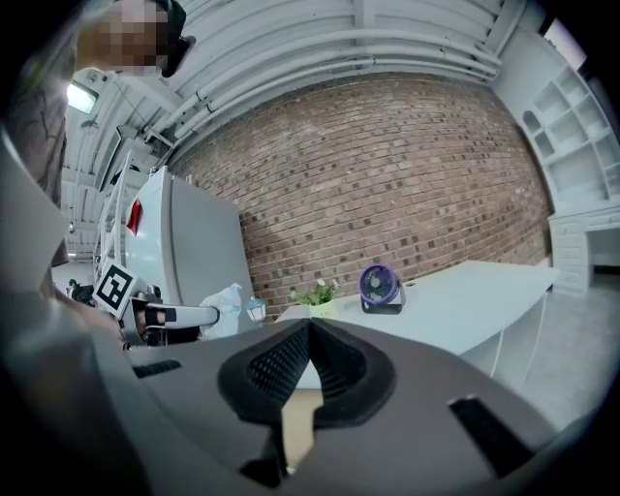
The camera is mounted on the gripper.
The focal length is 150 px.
[request] How far off is the point at (381, 249) from whoever took this picture?
[reply] 80.8 centimetres
[request] what is distance of the point at (189, 213) to the camera
[reply] 52.7 centimetres
[request] Guess how far the point at (427, 291) is from the lens.
[reply] 54.9 centimetres
[request] Work out how far the point at (208, 171) is from the camera's viewpoint.
[reply] 109.5 centimetres
[request] depth of the point at (270, 293)
[reply] 94.1 centimetres
[request] How do the point at (385, 340) and the point at (265, 240) compare, which is closer to the camera?
[reply] the point at (385, 340)
